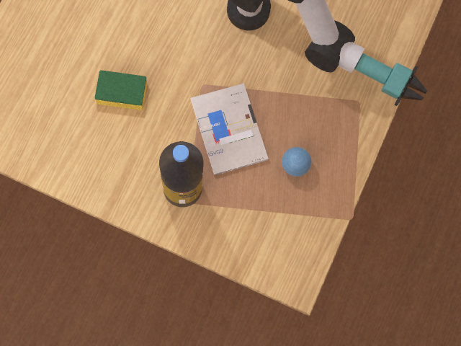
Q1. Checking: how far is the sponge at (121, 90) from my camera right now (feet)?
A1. 6.0

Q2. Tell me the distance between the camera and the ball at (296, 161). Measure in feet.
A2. 5.8

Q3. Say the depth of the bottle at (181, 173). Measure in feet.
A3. 5.1

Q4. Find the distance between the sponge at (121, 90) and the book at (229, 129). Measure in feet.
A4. 0.9

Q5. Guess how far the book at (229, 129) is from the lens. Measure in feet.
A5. 6.0

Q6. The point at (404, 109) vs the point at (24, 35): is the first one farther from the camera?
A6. yes

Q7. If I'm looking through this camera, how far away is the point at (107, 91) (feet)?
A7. 6.0

